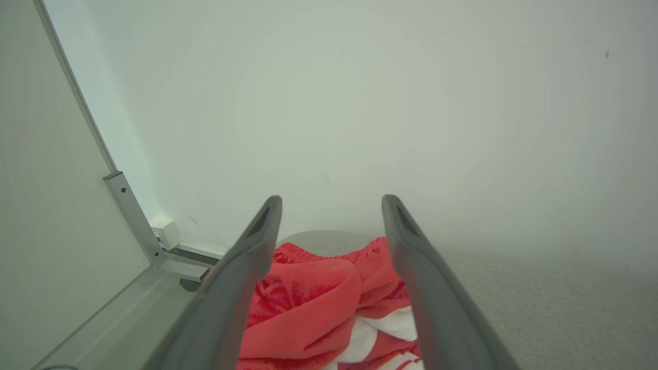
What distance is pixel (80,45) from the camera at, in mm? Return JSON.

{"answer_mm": 501}

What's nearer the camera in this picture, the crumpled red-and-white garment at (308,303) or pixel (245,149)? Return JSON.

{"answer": "crumpled red-and-white garment at (308,303)"}

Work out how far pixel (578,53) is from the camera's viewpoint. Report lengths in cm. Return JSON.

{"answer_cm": 30.3}

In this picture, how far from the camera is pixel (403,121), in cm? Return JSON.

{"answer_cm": 41.7}

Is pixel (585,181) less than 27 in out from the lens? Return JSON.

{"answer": true}

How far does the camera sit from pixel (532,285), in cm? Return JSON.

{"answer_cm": 29.5}

